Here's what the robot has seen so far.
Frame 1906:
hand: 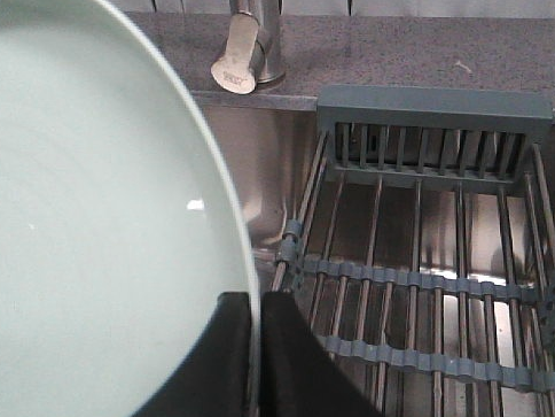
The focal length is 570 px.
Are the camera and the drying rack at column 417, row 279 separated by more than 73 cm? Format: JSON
{"answer": false}
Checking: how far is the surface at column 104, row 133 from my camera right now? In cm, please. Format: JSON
{"answer_cm": 16.4}
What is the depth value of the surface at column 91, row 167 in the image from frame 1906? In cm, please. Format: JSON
{"answer_cm": 16.5}
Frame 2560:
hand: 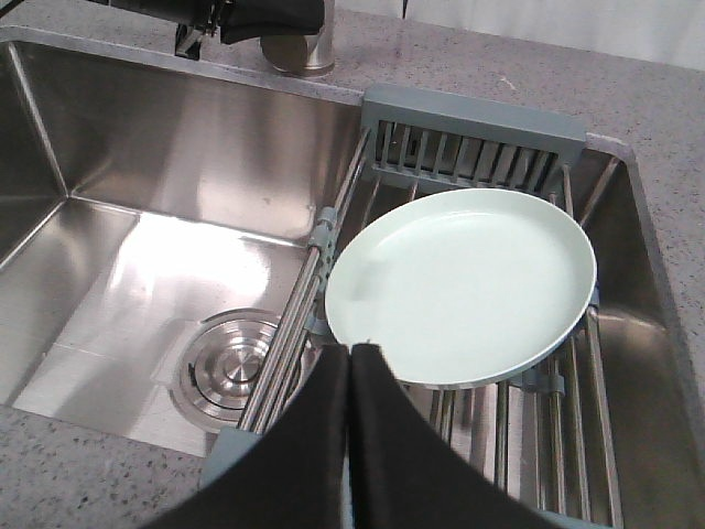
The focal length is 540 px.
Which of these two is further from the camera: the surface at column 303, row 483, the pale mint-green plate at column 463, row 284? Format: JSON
{"answer": "pale mint-green plate at column 463, row 284"}
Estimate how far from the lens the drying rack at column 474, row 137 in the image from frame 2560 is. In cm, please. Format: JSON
{"answer_cm": 48.6}
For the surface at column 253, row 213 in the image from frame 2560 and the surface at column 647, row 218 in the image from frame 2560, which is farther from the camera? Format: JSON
{"answer": "surface at column 253, row 213 in the image from frame 2560"}
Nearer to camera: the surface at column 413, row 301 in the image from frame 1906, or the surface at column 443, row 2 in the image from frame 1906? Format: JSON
{"answer": "surface at column 413, row 301 in the image from frame 1906"}
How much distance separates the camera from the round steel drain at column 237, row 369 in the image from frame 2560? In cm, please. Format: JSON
{"answer_cm": 51.5}
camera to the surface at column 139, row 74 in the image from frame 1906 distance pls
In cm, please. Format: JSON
{"answer_cm": 15.4}
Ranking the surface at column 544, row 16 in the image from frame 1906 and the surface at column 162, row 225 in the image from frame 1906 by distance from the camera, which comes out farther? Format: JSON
{"answer": "surface at column 544, row 16 in the image from frame 1906"}
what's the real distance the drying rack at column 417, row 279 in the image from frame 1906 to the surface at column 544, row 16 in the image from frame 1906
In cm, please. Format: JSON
{"answer_cm": 36.6}
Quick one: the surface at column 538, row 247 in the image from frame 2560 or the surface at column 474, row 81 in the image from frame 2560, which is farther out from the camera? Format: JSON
{"answer": "surface at column 474, row 81 in the image from frame 2560"}
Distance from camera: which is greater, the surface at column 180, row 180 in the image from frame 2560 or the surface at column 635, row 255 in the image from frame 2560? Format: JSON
{"answer": "surface at column 180, row 180 in the image from frame 2560"}
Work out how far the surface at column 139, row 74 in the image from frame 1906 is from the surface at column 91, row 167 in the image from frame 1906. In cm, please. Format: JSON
{"answer_cm": 3.2}
